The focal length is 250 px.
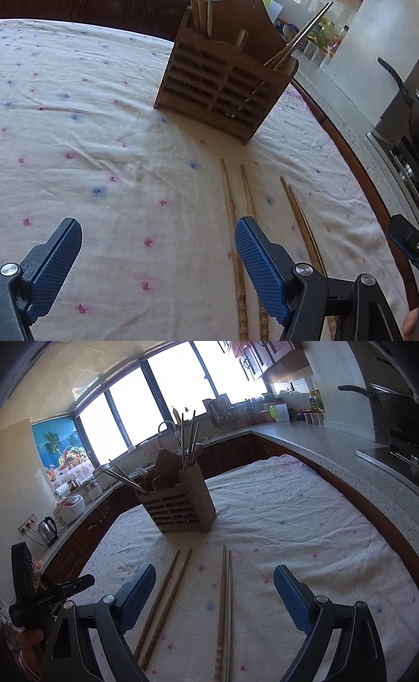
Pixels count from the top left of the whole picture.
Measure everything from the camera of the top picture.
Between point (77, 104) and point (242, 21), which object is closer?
point (77, 104)

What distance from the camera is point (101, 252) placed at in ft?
0.539

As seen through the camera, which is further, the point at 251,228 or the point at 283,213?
the point at 283,213

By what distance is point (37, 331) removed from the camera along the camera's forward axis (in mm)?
104

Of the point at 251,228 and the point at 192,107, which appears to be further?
the point at 192,107

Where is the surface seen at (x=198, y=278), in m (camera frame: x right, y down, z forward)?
(-0.006, 0.088, 0.189)

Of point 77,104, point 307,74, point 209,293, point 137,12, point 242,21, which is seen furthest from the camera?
point 137,12

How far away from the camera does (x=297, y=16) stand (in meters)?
1.296

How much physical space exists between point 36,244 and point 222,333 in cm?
15.8

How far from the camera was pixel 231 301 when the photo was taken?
0.188 metres

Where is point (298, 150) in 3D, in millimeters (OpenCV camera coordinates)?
(159, -32, 418)

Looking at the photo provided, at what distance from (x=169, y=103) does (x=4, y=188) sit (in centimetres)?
22.4

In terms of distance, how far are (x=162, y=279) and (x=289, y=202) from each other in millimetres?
201

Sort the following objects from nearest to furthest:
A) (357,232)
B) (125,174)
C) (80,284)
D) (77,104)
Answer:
(80,284)
(125,174)
(77,104)
(357,232)

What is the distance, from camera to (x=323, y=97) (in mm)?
586

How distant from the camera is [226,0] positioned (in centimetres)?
26.7

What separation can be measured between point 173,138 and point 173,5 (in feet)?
3.650

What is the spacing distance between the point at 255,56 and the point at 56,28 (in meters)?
0.374

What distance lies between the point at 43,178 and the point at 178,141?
159mm

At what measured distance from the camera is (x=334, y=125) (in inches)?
22.61

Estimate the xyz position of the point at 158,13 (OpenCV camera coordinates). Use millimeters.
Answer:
(-225, -804, 1062)

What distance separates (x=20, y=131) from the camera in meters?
0.189

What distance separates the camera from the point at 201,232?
8.64 inches
